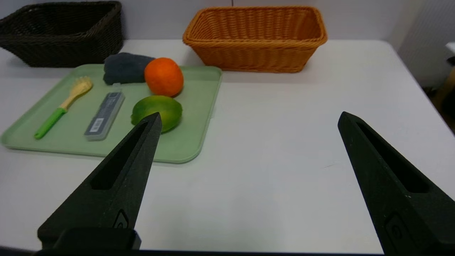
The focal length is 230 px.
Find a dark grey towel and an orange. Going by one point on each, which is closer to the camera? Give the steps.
Dark grey towel: at (125, 65), depth ≈ 48.9 cm
Orange: at (163, 75), depth ≈ 42.4 cm
Depths: 42.4 < 48.9
Closer: orange
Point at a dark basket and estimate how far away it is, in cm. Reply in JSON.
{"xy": [75, 44], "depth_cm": 51.5}
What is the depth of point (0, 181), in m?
0.365
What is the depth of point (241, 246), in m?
0.276
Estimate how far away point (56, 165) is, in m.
0.378
